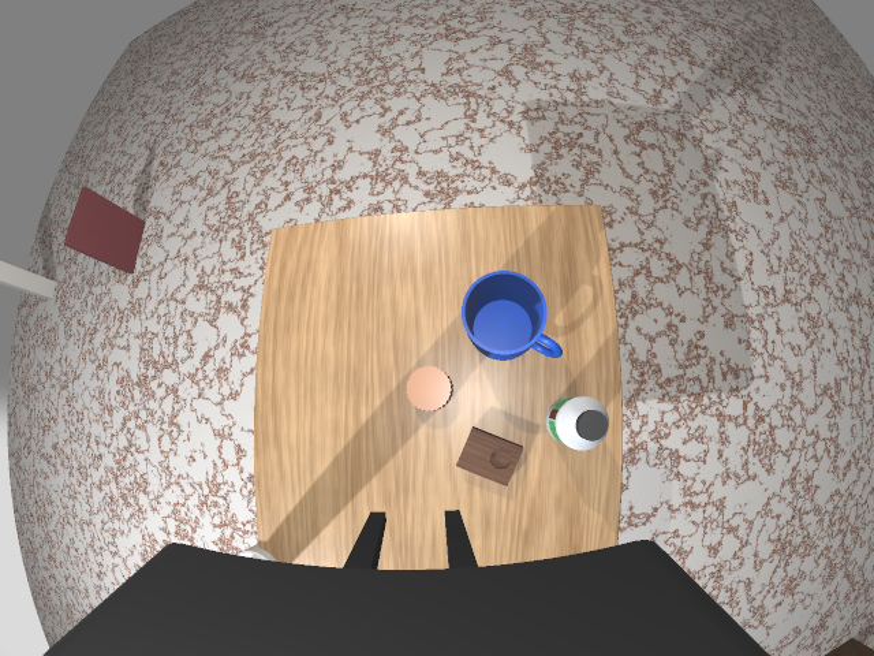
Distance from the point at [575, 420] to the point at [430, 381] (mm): 189
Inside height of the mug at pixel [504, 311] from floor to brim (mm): 92
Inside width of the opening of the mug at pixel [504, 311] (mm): 85
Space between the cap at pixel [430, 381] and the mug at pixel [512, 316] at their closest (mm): 49
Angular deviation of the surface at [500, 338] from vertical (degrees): 90
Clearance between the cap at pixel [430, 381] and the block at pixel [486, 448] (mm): 44
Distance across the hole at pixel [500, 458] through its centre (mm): 26
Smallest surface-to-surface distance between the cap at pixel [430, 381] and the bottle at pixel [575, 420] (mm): 125
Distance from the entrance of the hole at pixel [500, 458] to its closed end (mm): 6
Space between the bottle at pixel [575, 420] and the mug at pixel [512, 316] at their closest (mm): 49
